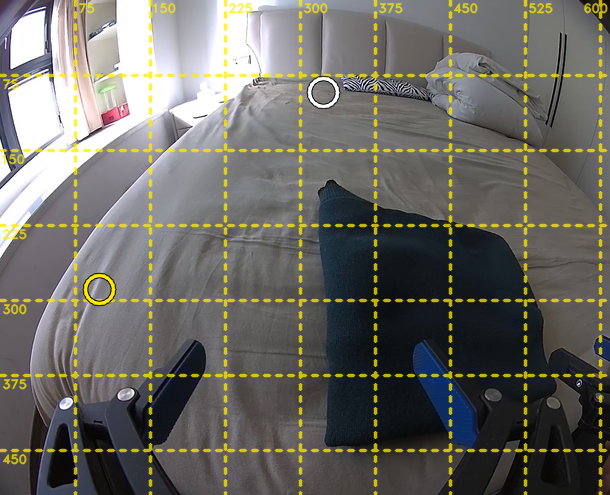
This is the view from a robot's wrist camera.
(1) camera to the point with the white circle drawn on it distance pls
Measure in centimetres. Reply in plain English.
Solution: That's 121.3 centimetres.
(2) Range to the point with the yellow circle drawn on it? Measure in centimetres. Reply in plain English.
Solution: Maybe 23.8 centimetres.
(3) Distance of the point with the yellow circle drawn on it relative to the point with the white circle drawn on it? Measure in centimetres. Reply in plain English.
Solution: I get 138.4 centimetres.
